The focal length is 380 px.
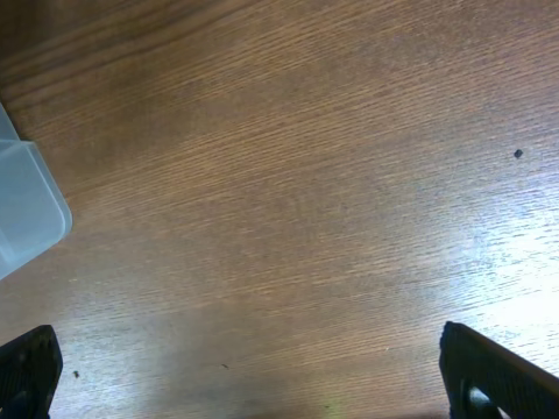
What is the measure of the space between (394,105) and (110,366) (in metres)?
0.29

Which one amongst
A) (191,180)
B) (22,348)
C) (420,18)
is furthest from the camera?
(191,180)

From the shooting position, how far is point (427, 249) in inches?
9.86

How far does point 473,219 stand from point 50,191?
28.9 cm

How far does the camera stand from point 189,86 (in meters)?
0.24

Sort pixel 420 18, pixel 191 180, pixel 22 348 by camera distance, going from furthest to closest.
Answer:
1. pixel 191 180
2. pixel 420 18
3. pixel 22 348

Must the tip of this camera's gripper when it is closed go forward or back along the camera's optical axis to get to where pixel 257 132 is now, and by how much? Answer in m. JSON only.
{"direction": "forward", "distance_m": 0.148}

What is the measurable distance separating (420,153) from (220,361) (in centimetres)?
20.4

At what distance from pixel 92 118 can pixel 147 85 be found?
47 mm

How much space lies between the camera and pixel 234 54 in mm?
232

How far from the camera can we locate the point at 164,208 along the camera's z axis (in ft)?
0.85

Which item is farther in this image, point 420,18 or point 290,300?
point 290,300

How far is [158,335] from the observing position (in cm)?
28.5

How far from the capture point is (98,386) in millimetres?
303

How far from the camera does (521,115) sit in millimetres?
227

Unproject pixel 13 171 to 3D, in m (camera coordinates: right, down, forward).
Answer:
(-0.199, -0.028, 0.263)

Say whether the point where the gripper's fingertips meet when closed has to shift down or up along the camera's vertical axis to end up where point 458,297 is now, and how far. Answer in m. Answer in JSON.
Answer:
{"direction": "down", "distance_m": 0.022}

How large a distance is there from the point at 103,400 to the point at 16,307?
0.11 meters

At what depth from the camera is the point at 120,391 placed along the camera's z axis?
11.85 inches

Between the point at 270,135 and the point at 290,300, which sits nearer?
the point at 270,135

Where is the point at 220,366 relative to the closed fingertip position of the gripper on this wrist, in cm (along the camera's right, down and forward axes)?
(-3.5, 8.5, 19.1)

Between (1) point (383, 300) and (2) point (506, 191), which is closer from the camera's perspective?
(2) point (506, 191)

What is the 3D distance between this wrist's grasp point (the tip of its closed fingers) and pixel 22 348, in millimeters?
49

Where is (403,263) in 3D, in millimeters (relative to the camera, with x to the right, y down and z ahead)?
(79, 35, 254)

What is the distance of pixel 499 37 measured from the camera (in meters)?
0.22

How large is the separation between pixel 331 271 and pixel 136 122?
6.52 inches

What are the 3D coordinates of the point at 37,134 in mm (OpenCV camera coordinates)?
(-175, -54, 255)
